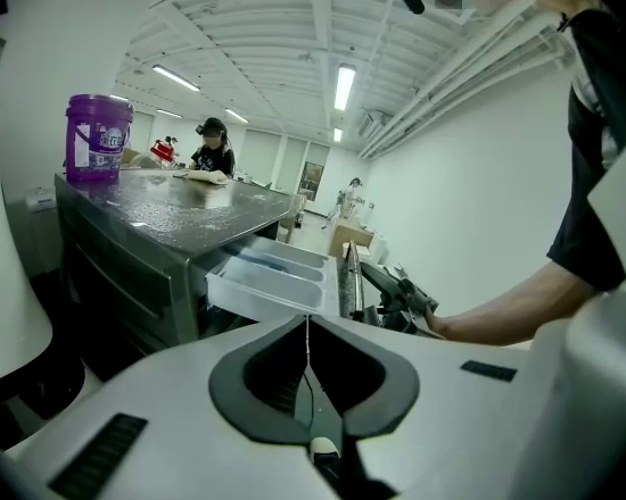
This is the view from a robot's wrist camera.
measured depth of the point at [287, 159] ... 4.29 m.
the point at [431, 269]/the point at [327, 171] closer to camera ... The point at [431, 269].
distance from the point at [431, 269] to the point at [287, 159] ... 4.28 m.
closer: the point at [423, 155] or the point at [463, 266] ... The point at [463, 266].
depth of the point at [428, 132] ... 1.95 m.
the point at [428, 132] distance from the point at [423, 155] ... 0.39 m.
